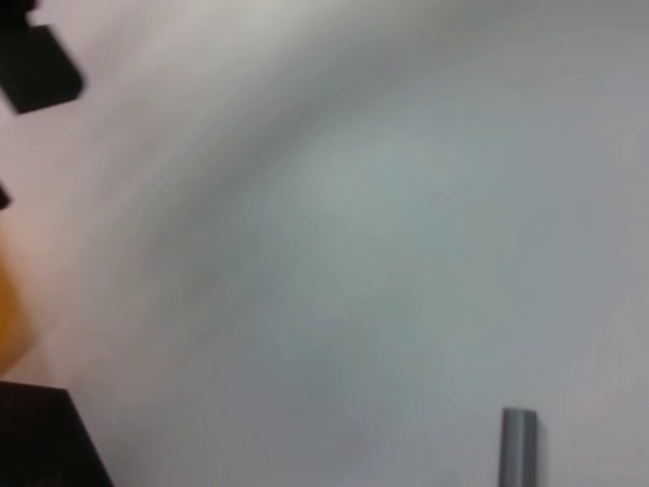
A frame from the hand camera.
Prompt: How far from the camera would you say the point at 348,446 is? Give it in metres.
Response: The point at 348,446 sits 0.256 m from the camera.

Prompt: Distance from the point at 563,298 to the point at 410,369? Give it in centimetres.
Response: The distance separating the point at 410,369 and the point at 563,298 is roughly 6.6 cm.

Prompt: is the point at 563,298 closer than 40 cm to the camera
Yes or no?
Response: Yes.

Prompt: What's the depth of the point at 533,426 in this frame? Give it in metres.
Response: Looking through the camera, the point at 533,426 is about 0.226 m away.

